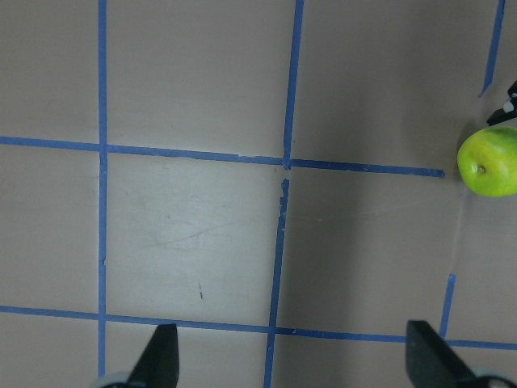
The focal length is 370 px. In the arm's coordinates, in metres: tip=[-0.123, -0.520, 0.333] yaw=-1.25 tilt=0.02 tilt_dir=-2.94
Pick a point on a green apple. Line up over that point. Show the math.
Green apple: at (487, 155)
Where the gripper would land: (272, 204)
Error right in the image ≈ 0.242 m
Error up in the image ≈ 0.062 m
Image right, in the arm's axes = (cos(yaw), sin(yaw)) = (cos(-1.25), sin(-1.25)) = (0.315, -0.949)
Image up, in the arm's axes = (-sin(yaw), cos(yaw)) = (0.949, 0.315)
Move = error right · image right + error up · image up = 0.242 · (0.315, -0.949) + 0.062 · (0.949, 0.315) = (0.135, -0.210) m
Target = tip + move = (-0.123, -0.520) + (0.135, -0.210) = (0.012, -0.730) m
Length of the move = √(0.135² + (-0.210)²) = 0.250 m
Already lined up (within 0.02 m)? 0.250 ≥ 0.02, so no
